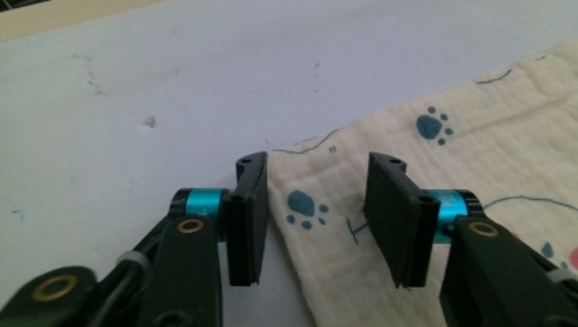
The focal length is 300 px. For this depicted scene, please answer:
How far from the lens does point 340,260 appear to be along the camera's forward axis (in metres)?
0.102

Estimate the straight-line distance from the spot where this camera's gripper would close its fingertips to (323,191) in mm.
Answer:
6

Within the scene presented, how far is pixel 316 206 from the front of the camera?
11.2 cm

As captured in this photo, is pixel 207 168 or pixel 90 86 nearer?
pixel 207 168

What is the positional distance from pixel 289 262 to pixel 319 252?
0.011m

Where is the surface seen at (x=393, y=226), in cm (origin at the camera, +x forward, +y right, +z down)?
(7.7, 2.7, 1.6)

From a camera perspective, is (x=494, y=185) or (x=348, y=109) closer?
(x=494, y=185)

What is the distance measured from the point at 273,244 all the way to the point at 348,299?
1.21 inches

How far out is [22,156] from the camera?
5.02 inches

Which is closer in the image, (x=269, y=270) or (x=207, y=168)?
(x=269, y=270)

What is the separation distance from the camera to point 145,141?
0.130 meters

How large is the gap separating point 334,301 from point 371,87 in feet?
0.318

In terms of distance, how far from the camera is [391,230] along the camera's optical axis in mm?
77

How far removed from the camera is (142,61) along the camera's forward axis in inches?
6.13

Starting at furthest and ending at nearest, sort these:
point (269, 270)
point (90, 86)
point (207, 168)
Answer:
point (90, 86) > point (207, 168) > point (269, 270)

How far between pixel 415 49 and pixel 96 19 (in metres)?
0.185

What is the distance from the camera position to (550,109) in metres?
0.133

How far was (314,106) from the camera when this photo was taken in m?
0.137

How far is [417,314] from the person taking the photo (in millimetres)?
93

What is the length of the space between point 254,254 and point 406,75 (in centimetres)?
11.9

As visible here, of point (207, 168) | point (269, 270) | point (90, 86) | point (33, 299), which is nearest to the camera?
point (33, 299)

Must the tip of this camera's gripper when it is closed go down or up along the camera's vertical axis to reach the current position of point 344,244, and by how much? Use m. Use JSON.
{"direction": "down", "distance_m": 0.021}

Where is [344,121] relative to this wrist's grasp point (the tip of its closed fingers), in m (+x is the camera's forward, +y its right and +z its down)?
(0.019, 0.015, -0.026)

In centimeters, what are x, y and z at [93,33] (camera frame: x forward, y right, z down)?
(16.9, -11.3, -7.5)

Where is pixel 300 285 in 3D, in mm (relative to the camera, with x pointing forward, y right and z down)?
(99, 4, 41)

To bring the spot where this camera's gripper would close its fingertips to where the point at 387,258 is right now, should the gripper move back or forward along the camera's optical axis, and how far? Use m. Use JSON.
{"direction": "back", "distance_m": 0.034}

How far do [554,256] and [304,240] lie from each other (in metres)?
0.086
